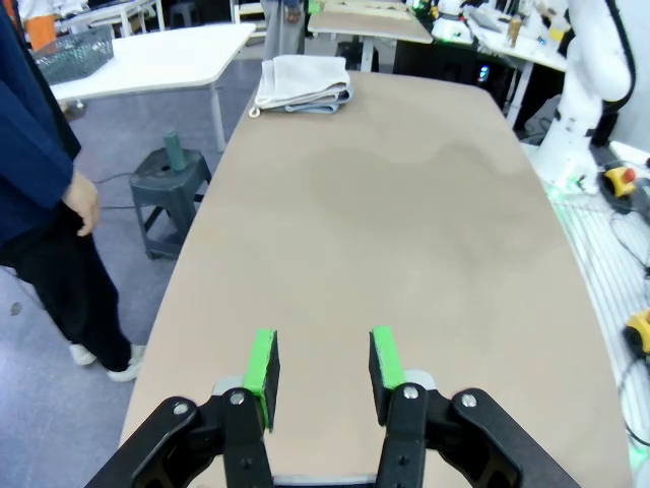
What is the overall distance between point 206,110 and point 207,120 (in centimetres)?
16.7

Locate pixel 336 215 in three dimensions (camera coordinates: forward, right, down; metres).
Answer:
(0.535, 0.019, -0.052)

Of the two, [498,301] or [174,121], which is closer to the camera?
[498,301]

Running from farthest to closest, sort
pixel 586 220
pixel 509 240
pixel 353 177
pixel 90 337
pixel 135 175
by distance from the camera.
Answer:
pixel 135 175, pixel 90 337, pixel 586 220, pixel 353 177, pixel 509 240

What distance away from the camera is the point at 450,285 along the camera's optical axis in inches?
18.17

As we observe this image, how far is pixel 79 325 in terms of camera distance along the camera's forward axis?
2.847 feet

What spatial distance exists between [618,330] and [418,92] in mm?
712

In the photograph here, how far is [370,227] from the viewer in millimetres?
523

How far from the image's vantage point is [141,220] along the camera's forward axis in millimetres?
1423

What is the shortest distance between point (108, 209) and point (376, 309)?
1875mm

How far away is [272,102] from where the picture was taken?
728mm

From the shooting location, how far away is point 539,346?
1.318ft

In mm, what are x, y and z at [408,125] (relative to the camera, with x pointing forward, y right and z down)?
(717, 176, -258)

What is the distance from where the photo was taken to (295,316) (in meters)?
0.425

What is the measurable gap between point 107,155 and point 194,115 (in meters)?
0.694

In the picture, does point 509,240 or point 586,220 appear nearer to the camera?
point 509,240

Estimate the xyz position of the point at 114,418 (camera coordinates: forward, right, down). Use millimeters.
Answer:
(1102, -765, 611)

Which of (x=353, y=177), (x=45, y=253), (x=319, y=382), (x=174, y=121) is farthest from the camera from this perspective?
(x=174, y=121)

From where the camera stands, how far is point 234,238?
0.502 meters

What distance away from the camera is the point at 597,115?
67.5 cm

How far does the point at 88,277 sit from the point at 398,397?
3.149 feet

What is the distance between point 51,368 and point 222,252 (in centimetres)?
132.4

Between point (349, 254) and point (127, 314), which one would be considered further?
point (127, 314)
